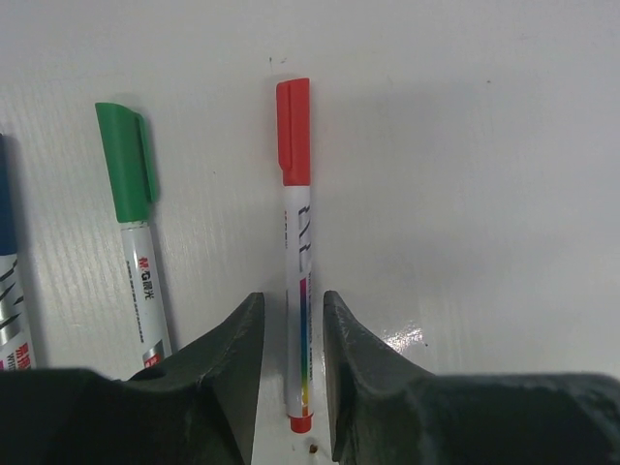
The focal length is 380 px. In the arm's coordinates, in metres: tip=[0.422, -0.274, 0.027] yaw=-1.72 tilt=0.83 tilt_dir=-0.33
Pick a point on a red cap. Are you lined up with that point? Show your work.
Red cap: pixel (292, 92)
Spot straight below the gripper: (294, 299)
Offset right in the image ≈ -0.003 m
Offset up in the image ≈ 0.077 m
Image right, in the arm's axes = (cos(yaw), sin(yaw)) = (cos(-1.72), sin(-1.72)) = (-0.149, -0.989)
Image up, in the arm's axes = (-sin(yaw), cos(yaw)) = (0.989, -0.149)
Move = offset right × image right + offset up × image up = -0.003 × (-0.149, -0.989) + 0.077 × (0.989, -0.149) = (0.077, -0.009) m
Goal = tip + move = (0.422, -0.274) + (0.077, -0.009) = (0.499, -0.283) m
Length of the move = √(0.077² + (-0.009)²) = 0.078 m
Lined up (within 0.02 m)? 0.078 ≥ 0.02, so no
